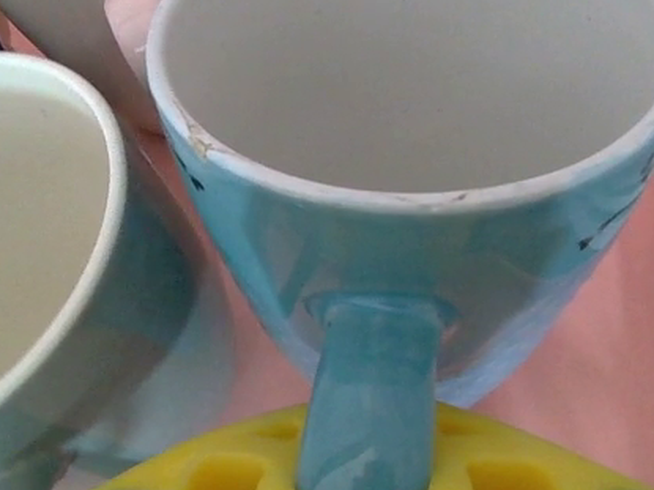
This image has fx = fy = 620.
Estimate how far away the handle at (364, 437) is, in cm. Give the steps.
Physical size ≈ 1.4 cm
Edges: (302, 433), (433, 442)
Size in pixels = √((433 − 302)² + (442 − 433)²) = 131 px
Distance from the camera = focal length × physical size ÷ size in pixels = 620 × 1.4 ÷ 131 = 6.6 cm
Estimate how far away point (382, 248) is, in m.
0.071
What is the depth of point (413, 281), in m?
0.075
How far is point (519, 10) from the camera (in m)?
0.118
